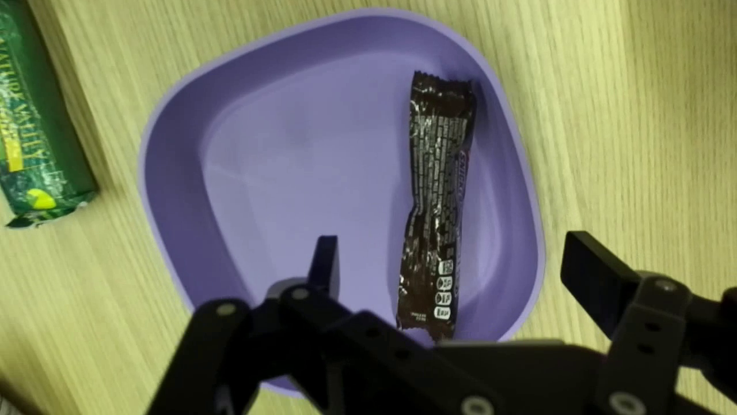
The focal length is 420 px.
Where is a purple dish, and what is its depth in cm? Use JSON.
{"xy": [305, 167], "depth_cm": 22.7}
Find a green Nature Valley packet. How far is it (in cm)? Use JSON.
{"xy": [40, 121], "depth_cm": 21.3}
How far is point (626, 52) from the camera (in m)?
0.203
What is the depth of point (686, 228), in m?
0.223
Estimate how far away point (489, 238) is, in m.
0.230
